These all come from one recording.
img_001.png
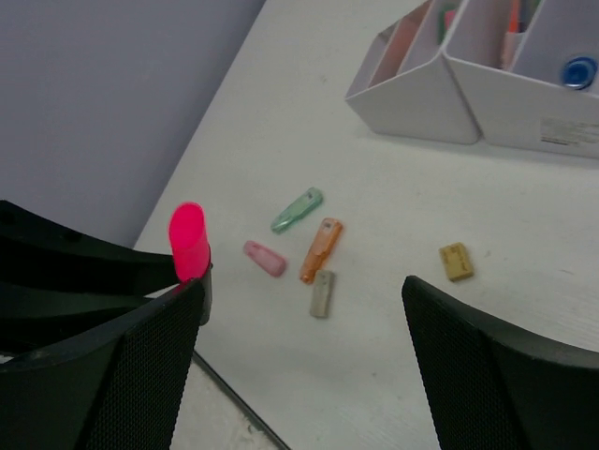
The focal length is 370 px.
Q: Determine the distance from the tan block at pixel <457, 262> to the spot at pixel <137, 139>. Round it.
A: about 0.67 metres
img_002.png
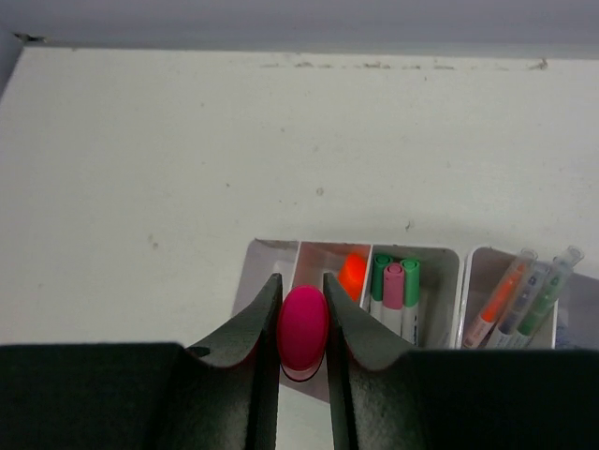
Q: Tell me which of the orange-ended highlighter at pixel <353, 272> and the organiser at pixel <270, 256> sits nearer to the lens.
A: the orange-ended highlighter
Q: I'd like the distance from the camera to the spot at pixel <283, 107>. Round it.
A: about 0.39 metres
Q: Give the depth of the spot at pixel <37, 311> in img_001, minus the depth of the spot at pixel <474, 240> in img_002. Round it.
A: -0.13 metres
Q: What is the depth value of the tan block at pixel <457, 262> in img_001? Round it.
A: about 0.35 metres
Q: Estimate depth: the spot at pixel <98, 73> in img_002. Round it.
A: about 0.47 metres
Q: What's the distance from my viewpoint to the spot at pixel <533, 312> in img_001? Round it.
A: about 0.30 metres
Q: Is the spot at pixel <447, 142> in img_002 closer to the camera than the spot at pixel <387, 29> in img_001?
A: yes
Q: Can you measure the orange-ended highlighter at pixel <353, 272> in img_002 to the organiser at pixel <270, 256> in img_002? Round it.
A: about 0.08 metres
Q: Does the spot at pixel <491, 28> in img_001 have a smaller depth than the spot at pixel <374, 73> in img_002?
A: yes
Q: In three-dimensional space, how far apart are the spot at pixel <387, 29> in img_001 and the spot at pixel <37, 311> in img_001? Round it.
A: about 0.43 metres
